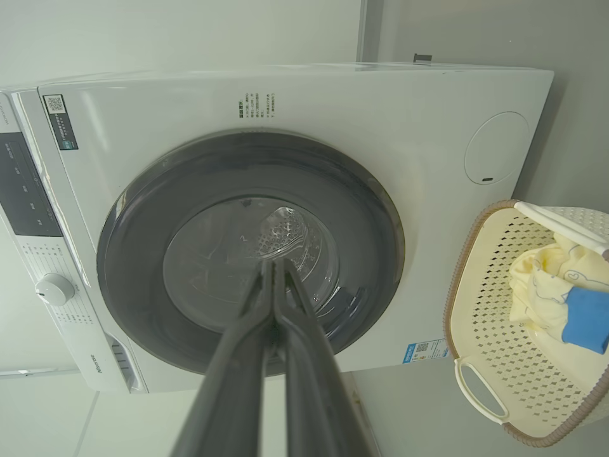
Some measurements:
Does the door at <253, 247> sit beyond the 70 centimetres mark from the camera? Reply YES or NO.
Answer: NO
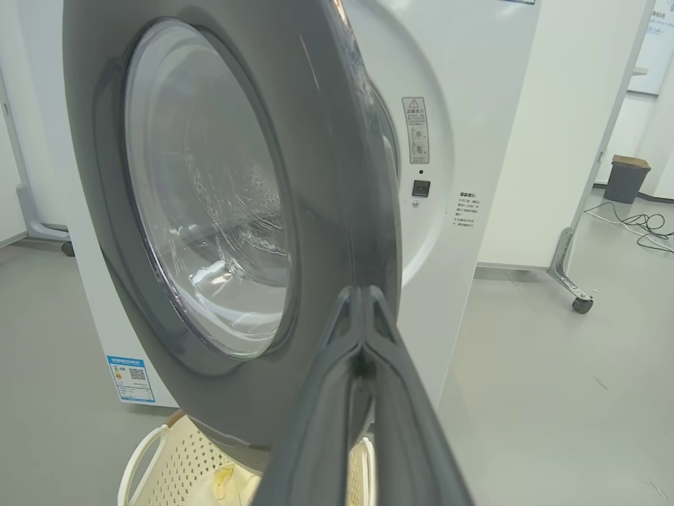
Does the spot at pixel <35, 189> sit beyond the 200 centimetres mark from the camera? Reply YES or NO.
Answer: NO
